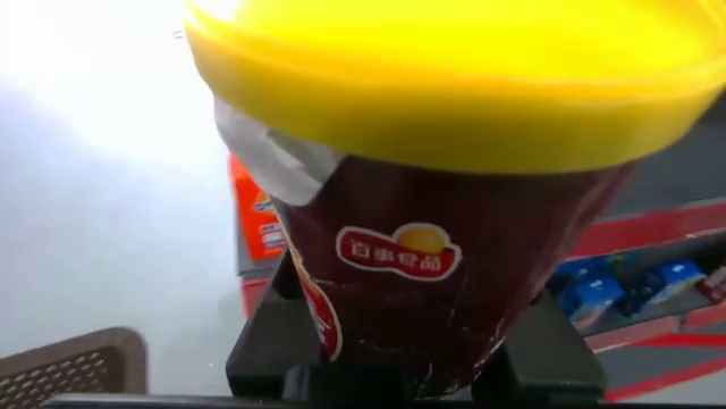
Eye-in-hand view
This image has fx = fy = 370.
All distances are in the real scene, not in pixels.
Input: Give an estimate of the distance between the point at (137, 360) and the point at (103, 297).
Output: They're about 77 millimeters apart.
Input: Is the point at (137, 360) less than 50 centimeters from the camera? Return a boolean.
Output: true
